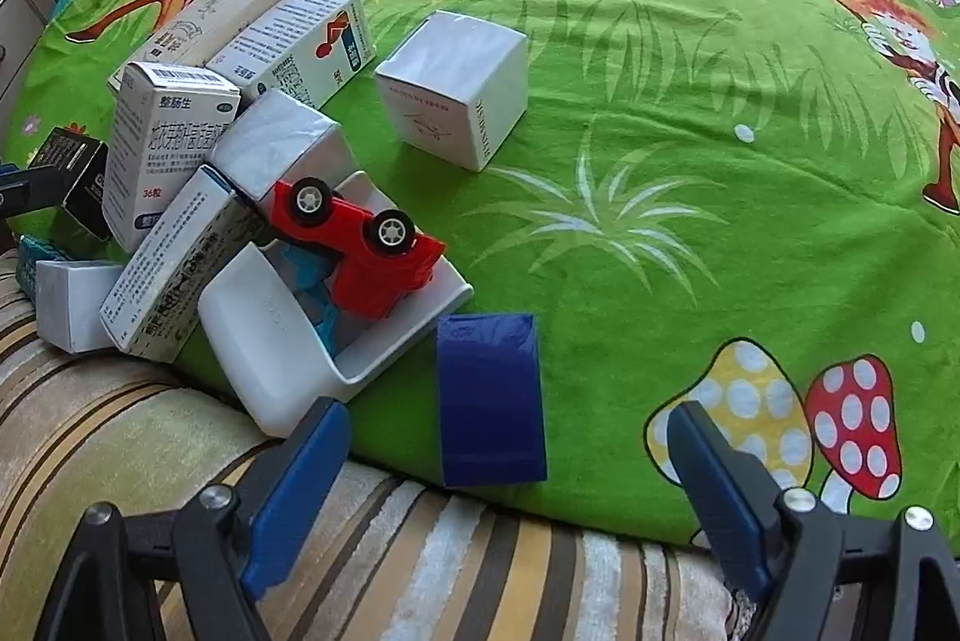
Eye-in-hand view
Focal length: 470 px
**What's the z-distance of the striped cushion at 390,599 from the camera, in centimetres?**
Estimated at 9.1 centimetres.

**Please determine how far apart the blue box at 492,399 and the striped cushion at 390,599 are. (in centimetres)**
Close to 6.1 centimetres.

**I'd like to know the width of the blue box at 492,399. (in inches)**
It measures about 1.1 inches.

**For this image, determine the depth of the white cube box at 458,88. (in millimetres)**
Estimated at 141 millimetres.

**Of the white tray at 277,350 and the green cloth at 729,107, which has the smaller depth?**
The white tray is closer to the camera.

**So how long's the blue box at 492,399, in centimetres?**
It's 4.8 centimetres long.

